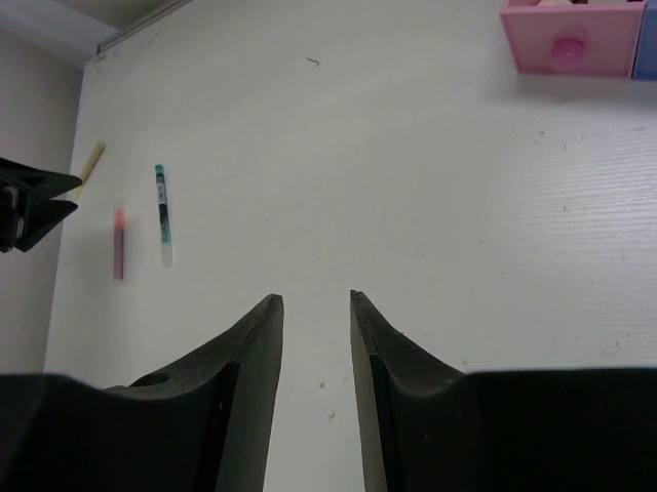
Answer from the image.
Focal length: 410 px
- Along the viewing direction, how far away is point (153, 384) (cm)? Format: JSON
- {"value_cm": 6.9}
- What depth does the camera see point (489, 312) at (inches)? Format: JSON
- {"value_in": 11.6}
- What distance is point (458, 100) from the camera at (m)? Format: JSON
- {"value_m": 0.331}
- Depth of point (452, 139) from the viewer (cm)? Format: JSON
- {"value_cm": 32.9}
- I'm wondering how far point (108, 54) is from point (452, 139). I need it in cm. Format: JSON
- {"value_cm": 63.7}
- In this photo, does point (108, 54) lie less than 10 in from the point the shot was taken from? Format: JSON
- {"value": false}
